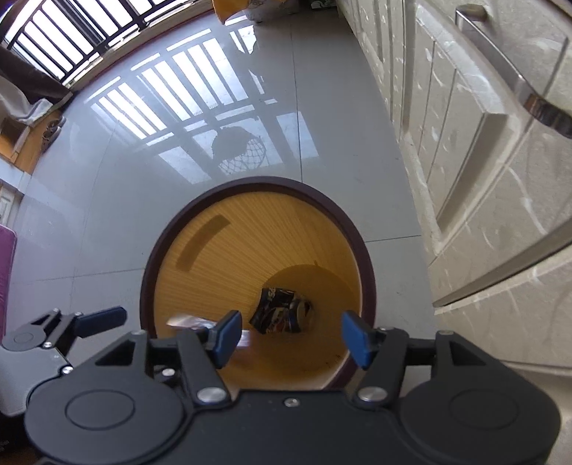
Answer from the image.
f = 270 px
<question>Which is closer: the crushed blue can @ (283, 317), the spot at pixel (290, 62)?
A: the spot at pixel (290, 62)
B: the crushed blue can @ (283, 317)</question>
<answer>B: the crushed blue can @ (283, 317)</answer>
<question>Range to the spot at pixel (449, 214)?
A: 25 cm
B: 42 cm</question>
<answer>A: 25 cm</answer>
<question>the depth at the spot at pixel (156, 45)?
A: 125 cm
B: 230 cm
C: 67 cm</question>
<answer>A: 125 cm</answer>
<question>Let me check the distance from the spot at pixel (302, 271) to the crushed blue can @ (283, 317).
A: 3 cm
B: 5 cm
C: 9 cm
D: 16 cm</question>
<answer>C: 9 cm</answer>
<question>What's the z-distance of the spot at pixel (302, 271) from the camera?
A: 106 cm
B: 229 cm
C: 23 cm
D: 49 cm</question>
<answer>D: 49 cm</answer>
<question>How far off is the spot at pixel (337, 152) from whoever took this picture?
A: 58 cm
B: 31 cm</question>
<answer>A: 58 cm</answer>
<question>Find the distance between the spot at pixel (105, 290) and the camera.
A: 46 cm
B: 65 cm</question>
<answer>B: 65 cm</answer>
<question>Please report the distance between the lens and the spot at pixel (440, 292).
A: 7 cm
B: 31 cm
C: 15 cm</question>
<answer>B: 31 cm</answer>
